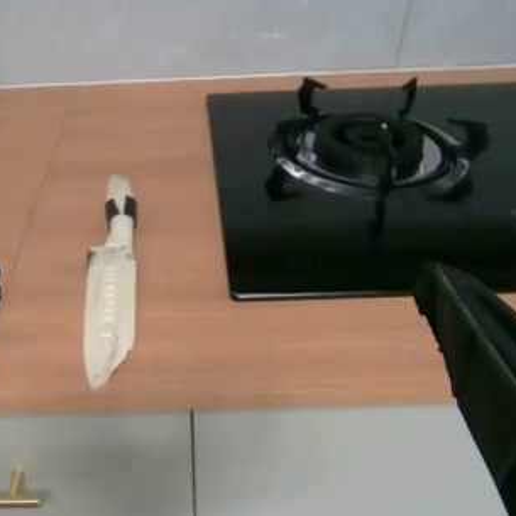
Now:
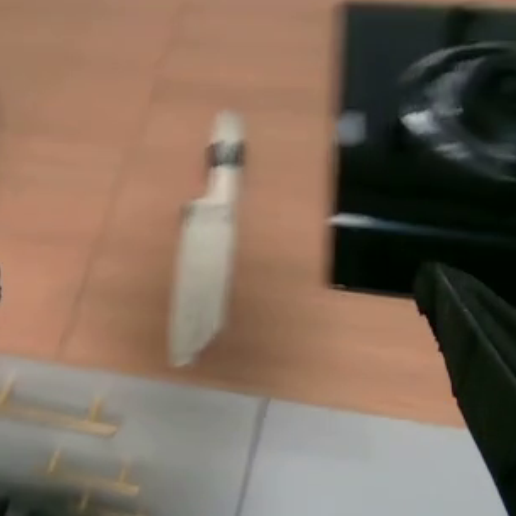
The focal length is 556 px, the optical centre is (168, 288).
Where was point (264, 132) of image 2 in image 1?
[151, 192]
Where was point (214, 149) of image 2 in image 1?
[112, 203]
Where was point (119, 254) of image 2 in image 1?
[24, 302]
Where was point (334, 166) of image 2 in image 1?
[220, 207]
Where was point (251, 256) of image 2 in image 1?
[155, 285]
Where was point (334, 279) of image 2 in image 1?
[237, 294]
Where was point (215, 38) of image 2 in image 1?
[100, 129]
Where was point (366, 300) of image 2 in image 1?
[270, 305]
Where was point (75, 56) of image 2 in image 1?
out of view
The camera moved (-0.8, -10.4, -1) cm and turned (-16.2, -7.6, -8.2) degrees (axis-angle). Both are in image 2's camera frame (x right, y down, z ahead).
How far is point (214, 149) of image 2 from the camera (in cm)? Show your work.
Match in image 1: (112, 203)
Lens distortion: small
Without the rotation = (112, 203) rotated by (16.2, 7.6, 8.2) degrees = (210, 28)
Parallax in y = 28 - 149 = -121 px
Pixels from centre = 28 - 288 = -260 px
Depth = (focal length · move down - pixels from centre · move ahead) / parallax = (556 · (-10.4) - (-260) · (-1)) / (-121) = (-5782.4 - 260) / (-121) = -6042.4 / (-121) = 49.9 cm
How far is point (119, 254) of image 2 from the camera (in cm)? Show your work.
Match in image 1: (24, 302)
Lens distortion: small
Without the rotation = (24, 302) rotated by (16.2, 7.6, 8.2) degrees = (108, 127)
Parallax in y = 127 - 254 = -127 px
Pixels from centre = 127 - 288 = -161 px
Depth = (focal length · move down - pixels from centre · move ahead) / parallax = (556 · (-10.4) - (-161) · (-1)) / (-127) = (-5782.4 - 161) / (-127) = -5943.4 / (-127) = 46.8 cm
